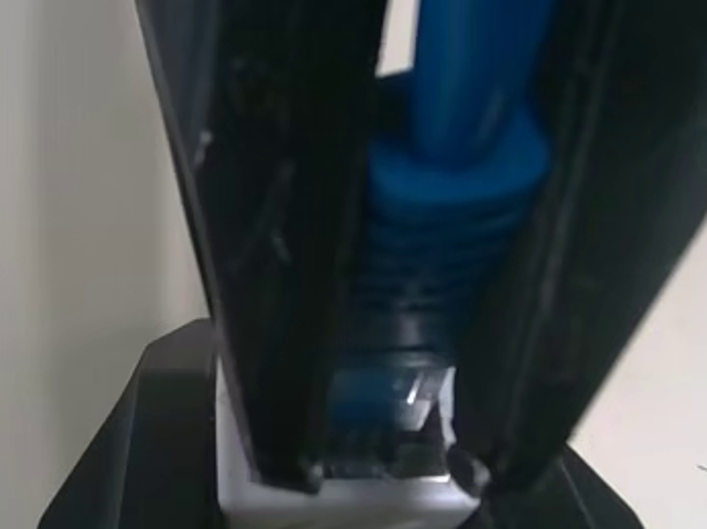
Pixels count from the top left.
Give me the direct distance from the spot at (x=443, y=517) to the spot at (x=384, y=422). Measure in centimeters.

Approx. 1.1 cm.

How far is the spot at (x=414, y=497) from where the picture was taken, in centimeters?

Approx. 6.4 cm.

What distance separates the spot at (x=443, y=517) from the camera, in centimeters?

Approx. 6.7 cm.

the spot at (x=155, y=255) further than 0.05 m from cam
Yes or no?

Yes.

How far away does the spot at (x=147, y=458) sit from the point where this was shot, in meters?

Approx. 0.063 m.

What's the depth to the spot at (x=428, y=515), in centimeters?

Approx. 6.6 cm.

